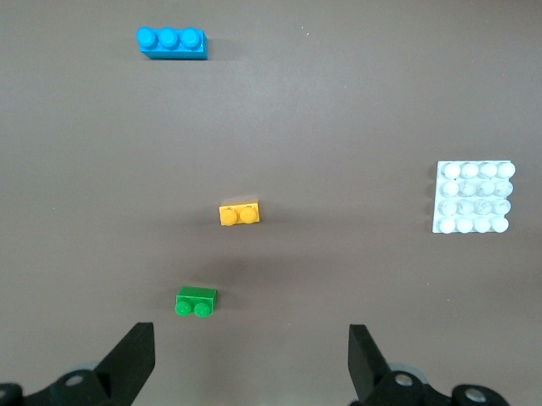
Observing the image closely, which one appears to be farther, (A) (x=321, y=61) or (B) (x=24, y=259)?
(B) (x=24, y=259)

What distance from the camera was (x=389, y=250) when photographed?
591 mm

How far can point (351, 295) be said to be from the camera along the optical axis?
1.980ft

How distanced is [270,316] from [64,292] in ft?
1.227

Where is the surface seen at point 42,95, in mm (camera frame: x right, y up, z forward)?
(-367, 173, 531)

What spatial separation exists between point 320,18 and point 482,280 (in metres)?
0.548

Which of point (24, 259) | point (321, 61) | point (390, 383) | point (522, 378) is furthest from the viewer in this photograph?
point (522, 378)

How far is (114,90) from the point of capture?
0.533 metres

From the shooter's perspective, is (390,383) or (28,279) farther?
(28,279)

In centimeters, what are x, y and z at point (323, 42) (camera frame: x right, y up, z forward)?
(8.5, 25.7, 52.8)

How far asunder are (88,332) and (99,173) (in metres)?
0.297

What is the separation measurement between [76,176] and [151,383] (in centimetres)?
41.1

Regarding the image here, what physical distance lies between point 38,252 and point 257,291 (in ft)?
1.281

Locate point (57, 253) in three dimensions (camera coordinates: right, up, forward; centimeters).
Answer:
(-37.5, -8.9, 57.7)

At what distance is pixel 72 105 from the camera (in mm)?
535

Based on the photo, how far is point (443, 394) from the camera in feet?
0.335

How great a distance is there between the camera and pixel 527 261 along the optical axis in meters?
0.602

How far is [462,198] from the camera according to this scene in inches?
22.26

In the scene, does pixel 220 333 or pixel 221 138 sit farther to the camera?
pixel 220 333

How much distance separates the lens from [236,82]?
0.536 m

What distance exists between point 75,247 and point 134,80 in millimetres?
305

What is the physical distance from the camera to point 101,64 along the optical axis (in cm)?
52.6

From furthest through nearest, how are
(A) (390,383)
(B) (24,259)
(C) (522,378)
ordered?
1. (C) (522,378)
2. (B) (24,259)
3. (A) (390,383)
